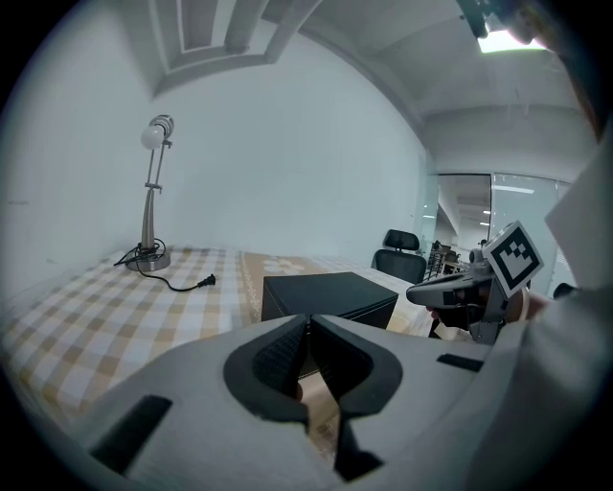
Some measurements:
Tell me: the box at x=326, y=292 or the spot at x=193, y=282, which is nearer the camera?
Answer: box at x=326, y=292
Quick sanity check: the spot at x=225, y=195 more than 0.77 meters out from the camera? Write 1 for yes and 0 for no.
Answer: 0
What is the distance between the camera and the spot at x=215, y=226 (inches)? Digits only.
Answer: 22.7
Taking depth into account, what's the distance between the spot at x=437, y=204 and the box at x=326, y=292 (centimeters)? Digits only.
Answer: 280.7
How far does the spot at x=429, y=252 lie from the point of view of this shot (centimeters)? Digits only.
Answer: 192.4
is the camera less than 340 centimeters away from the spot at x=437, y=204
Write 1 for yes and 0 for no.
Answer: 1
